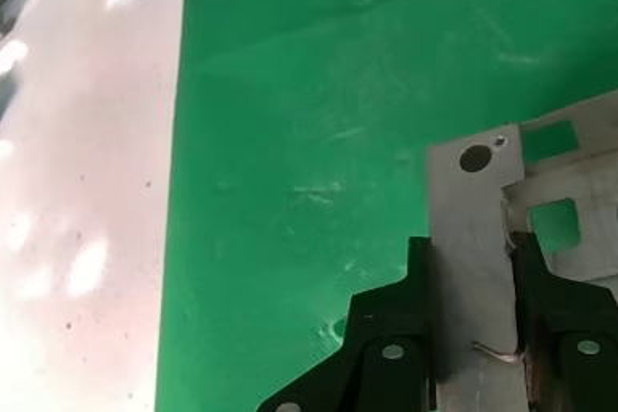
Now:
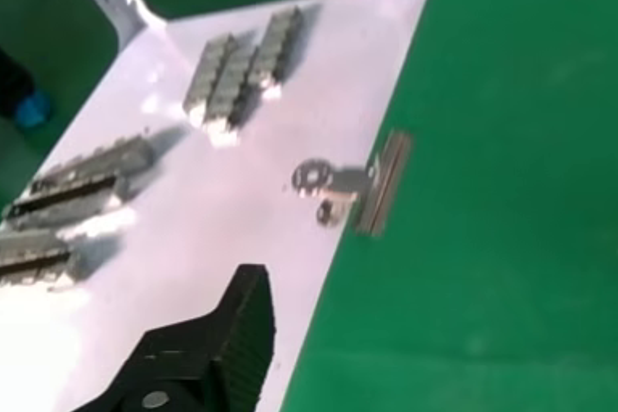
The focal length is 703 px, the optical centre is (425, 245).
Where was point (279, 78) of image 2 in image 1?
out of view
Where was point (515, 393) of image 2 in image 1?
[425, 23]
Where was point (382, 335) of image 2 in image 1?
[259, 23]
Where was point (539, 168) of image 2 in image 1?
out of view
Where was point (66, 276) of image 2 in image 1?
out of view
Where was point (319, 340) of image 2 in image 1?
[193, 52]
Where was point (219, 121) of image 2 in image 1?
out of view
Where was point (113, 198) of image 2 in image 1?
out of view
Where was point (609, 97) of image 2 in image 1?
out of view
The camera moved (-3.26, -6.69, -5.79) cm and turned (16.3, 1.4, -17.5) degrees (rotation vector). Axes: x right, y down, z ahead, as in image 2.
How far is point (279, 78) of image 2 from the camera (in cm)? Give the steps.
Same point in image 1: out of view, so can't triangulate
Estimated depth: about 70.3 cm
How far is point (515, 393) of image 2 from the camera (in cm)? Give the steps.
Same point in image 1: (425, 23)
Lens distortion: small
With the camera's turn undone = (425, 23) rotated by (-16.3, -1.4, 17.5) degrees = (442, 234)
Shift in y = 234 - 393 = -159 px
Pixels from centre = 234 - 245 = -11 px
Depth = (focal length * move down - pixels from centre * move ahead) / shift = (703 * (-6.69) - (-11) * (-5.79)) / (-159) = (-4703.07 - 63.69) / (-159) = -4766.76 / (-159) = 30.0 cm
